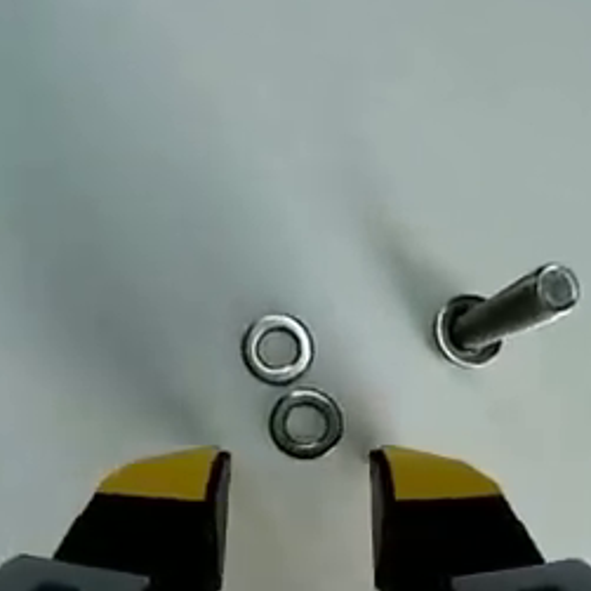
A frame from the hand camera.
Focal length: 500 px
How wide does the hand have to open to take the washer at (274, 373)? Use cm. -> 2
